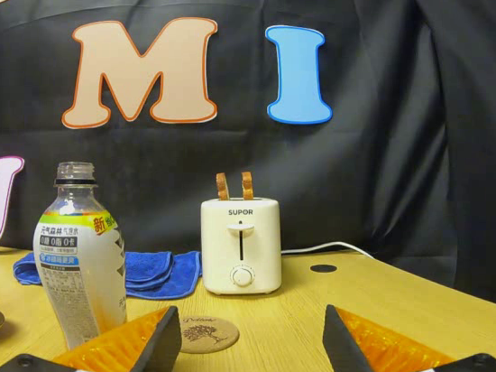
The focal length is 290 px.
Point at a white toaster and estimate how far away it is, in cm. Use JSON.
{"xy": [237, 221], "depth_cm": 43.1}
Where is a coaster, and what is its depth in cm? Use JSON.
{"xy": [208, 331], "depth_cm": 30.2}
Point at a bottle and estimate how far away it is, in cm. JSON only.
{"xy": [80, 257], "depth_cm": 13.1}
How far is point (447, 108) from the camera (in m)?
0.699
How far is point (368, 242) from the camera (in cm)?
72.0
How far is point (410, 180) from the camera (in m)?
0.715
